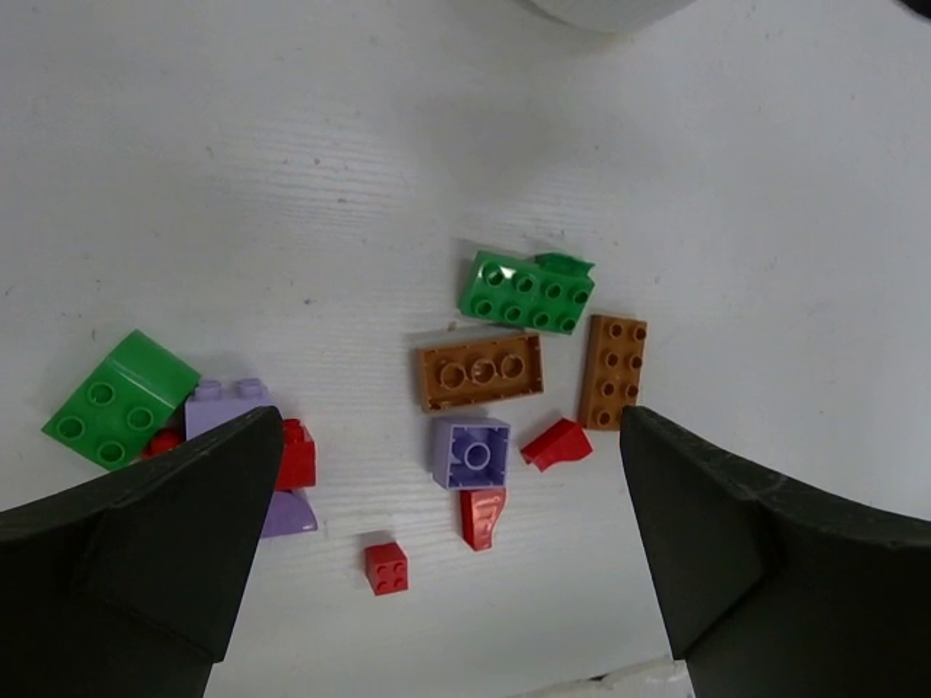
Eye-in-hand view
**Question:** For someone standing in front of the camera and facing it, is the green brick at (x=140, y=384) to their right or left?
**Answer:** right

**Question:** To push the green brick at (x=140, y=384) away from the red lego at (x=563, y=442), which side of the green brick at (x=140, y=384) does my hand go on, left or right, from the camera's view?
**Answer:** right

